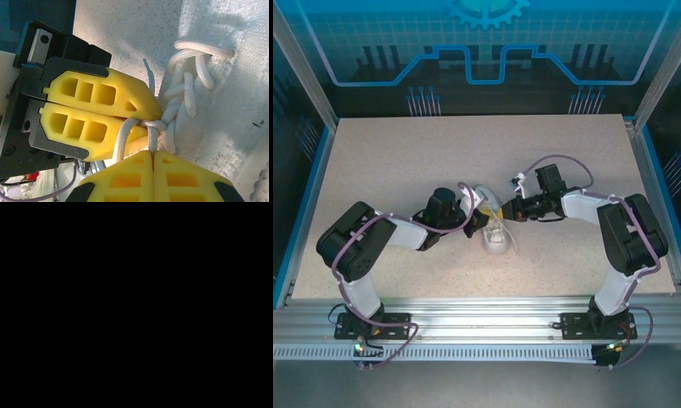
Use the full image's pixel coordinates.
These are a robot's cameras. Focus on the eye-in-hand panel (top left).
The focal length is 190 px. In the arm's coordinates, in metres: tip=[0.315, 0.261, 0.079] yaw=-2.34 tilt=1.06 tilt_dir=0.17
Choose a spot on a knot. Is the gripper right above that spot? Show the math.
Knot: pixel (155, 126)
Spot straight below the gripper: (201, 151)
Offset right in the picture ≈ -0.003 m
Offset up in the picture ≈ 0.016 m
Picture right, in the arm's axes = (cos(yaw), sin(yaw)) = (cos(-2.34), sin(-2.34)) = (-0.696, -0.718)
Picture up, in the arm's axes = (-sin(yaw), cos(yaw)) = (0.718, -0.696)
Move = offset right * picture right + offset up * picture up = -0.003 * (-0.696, -0.718) + 0.016 * (0.718, -0.696) = (0.014, -0.009) m
Target = tip + move = (0.315, 0.261) + (0.014, -0.009) = (0.329, 0.252) m
Distance to move = sqrt(0.014^2 + (-0.009)^2) = 0.017 m
Lined up (within 0.02 m)? 0.017 < 0.02, so yes
